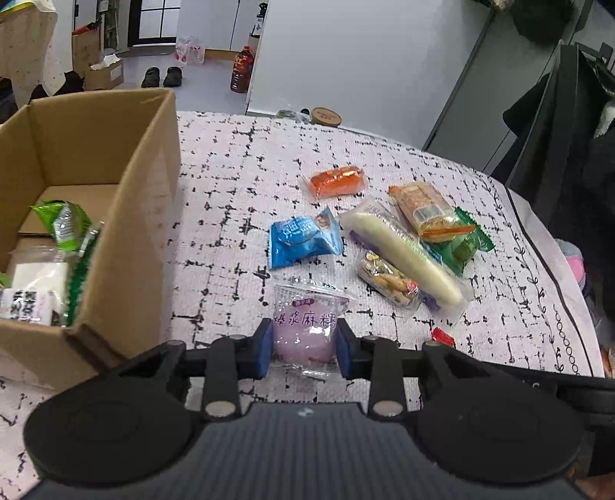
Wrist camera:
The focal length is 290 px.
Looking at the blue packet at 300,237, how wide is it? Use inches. 1.2 in, roughly.
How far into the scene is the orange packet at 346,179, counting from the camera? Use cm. About 26.6 cm.
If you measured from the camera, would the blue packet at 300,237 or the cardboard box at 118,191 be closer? Closer: the cardboard box
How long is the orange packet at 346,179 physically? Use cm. 5.7 cm end to end.
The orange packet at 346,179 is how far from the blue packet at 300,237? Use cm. I get 9.5 cm.
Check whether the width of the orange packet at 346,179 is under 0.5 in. nope
